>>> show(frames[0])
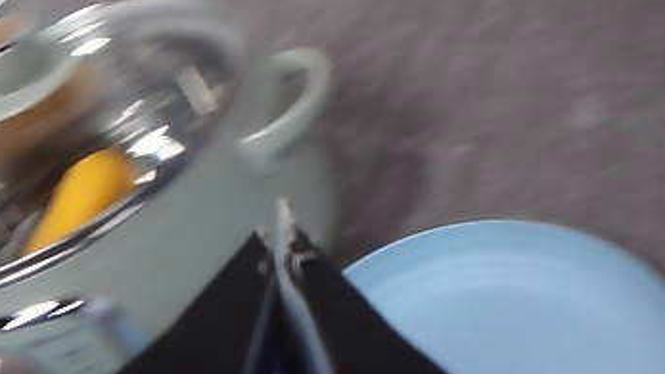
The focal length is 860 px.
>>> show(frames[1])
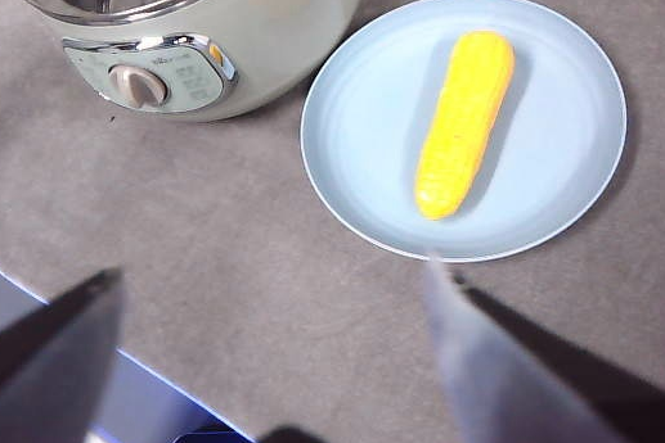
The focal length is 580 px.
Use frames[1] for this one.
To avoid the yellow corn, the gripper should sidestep left.
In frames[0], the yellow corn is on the left.
